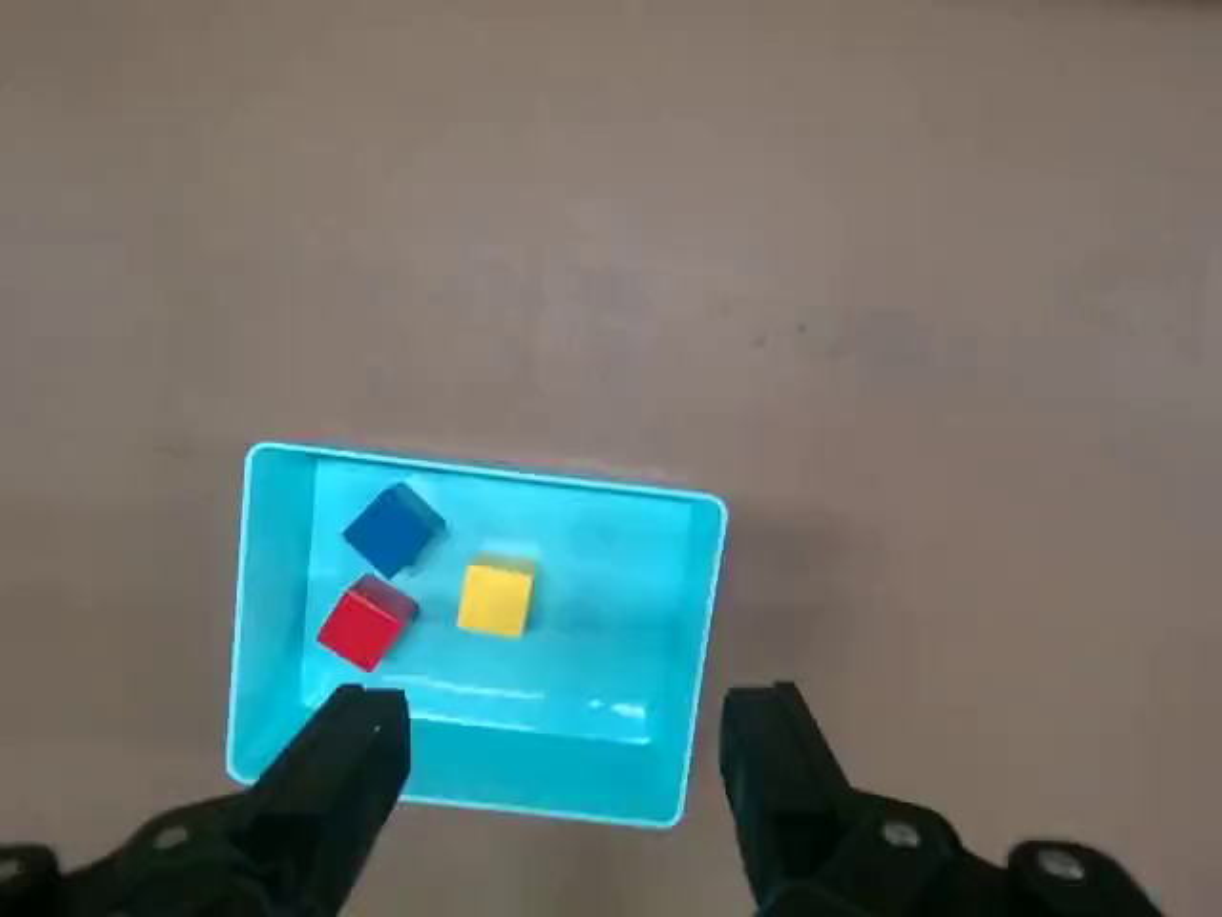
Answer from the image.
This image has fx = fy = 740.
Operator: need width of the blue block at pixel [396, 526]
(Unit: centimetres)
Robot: 5.8
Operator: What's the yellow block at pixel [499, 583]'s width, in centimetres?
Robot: 4.9
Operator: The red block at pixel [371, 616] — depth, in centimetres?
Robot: 54.6
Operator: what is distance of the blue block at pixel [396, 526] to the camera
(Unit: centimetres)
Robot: 53.9
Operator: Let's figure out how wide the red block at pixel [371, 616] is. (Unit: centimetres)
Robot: 4.9
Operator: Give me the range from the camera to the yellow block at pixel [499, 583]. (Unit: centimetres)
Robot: 54.8
